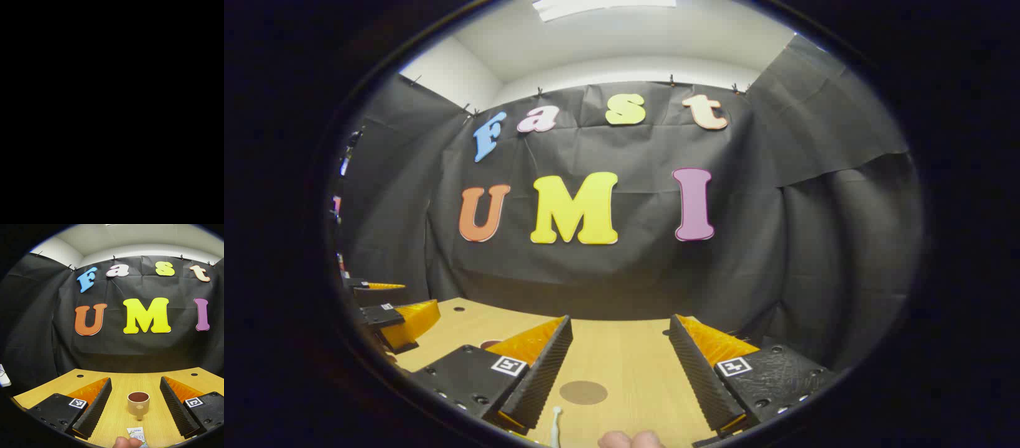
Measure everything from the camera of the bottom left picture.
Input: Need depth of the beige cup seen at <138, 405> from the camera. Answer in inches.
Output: about 8.8 inches
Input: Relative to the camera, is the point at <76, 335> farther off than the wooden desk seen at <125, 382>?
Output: yes
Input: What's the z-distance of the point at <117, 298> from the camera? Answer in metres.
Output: about 0.759 metres
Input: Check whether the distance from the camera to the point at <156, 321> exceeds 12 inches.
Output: yes
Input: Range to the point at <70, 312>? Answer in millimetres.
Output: about 861 millimetres
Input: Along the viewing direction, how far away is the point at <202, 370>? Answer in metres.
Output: about 0.453 metres
